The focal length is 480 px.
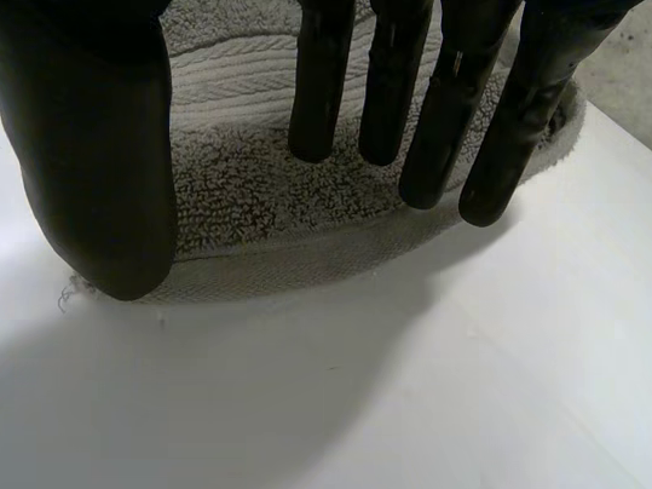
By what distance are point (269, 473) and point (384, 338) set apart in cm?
5.7

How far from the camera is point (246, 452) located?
11.2 cm

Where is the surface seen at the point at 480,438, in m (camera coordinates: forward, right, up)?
(0.144, 0.047, -0.059)

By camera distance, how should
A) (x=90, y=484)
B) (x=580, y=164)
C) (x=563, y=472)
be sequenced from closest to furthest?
(x=90, y=484) < (x=563, y=472) < (x=580, y=164)

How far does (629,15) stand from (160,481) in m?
0.682

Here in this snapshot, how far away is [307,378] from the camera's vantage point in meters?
0.131

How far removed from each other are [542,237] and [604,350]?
0.065 m

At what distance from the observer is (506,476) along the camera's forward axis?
139 mm

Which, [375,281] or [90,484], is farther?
[375,281]

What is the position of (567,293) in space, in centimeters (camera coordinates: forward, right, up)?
(22.2, 11.3, -2.3)

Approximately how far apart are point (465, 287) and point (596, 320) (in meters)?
0.080

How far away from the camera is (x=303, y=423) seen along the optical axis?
0.122 metres

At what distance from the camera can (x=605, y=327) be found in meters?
0.220

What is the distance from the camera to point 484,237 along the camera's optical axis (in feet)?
0.715

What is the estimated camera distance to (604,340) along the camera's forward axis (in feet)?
0.694

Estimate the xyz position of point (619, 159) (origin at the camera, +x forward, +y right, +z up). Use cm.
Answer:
(46.4, 28.5, 8.2)

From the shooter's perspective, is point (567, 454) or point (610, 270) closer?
point (567, 454)

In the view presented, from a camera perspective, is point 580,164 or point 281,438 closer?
point 281,438

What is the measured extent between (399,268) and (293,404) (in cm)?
7.0

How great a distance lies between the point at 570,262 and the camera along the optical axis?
0.798 feet

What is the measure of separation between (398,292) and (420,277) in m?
0.015

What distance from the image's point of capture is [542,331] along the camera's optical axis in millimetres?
194

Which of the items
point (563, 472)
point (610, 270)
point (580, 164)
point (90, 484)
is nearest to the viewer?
point (90, 484)
